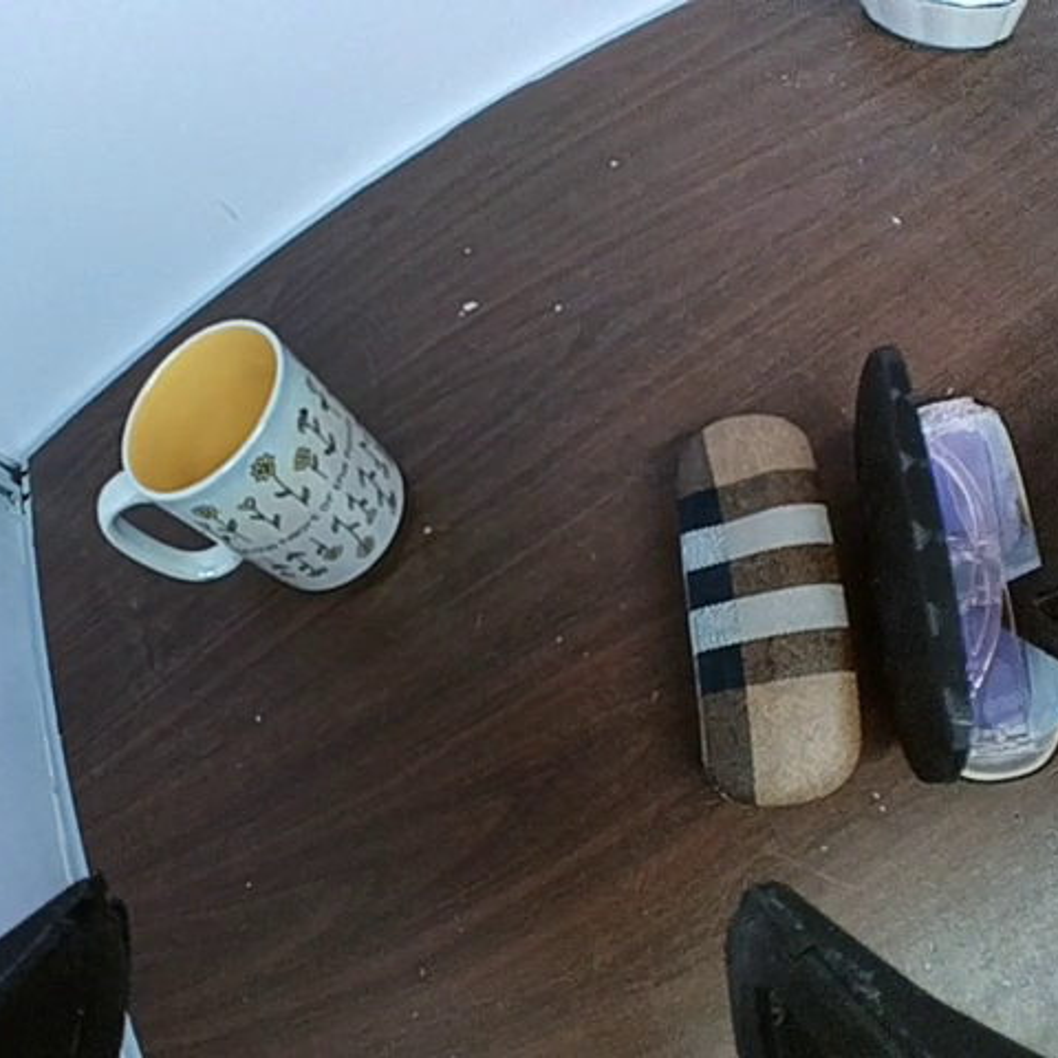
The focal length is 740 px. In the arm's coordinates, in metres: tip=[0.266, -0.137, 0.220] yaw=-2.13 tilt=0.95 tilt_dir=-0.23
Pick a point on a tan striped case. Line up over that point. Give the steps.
Tan striped case: pixel (770, 638)
Spot straight below the gripper: (644, 899)
Gap right in the picture ≈ 0.059 m
Gap up in the picture ≈ 0.088 m
Picture right, in the arm's axes = (cos(yaw), sin(yaw)) = (cos(-2.13), sin(-2.13)) = (-0.531, -0.848)
Picture up, in the arm's axes = (-sin(yaw), cos(yaw)) = (0.848, -0.531)
Move = gap right · picture right + gap up · picture up = 0.059 · (-0.531, -0.848) + 0.088 · (0.848, -0.531) = (0.043, -0.097) m
Goal = tip + move = (0.266, -0.137) + (0.043, -0.097) = (0.309, -0.234) m
Distance to move = √(0.043² + (-0.097)²) = 0.106 m
Lined up before moving (within 0.02 m)? 0.106 ≥ 0.02, so no
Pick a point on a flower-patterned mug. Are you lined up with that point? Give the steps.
Flower-patterned mug: pixel (192, 435)
Spot straight below the gripper: (644, 899)
Gap right in the picture ≈ -0.171 m
Gap up in the picture ≈ 0.204 m
Picture right, in the arm's axes = (cos(yaw), sin(yaw)) = (cos(-2.13), sin(-2.13)) = (-0.531, -0.848)
Picture up, in the arm's axes = (-sin(yaw), cos(yaw)) = (0.848, -0.531)
Move = gap right · picture right + gap up · picture up = -0.171 · (-0.531, -0.848) + 0.204 · (0.848, -0.531) = (0.264, 0.037) m
Goal = tip + move = (0.266, -0.137) + (0.264, 0.037) = (0.530, -0.100) m
Distance to move = √(0.264² + 0.037²) = 0.267 m
Lined up (within 0.02 m)? 0.267 ≥ 0.02, so no
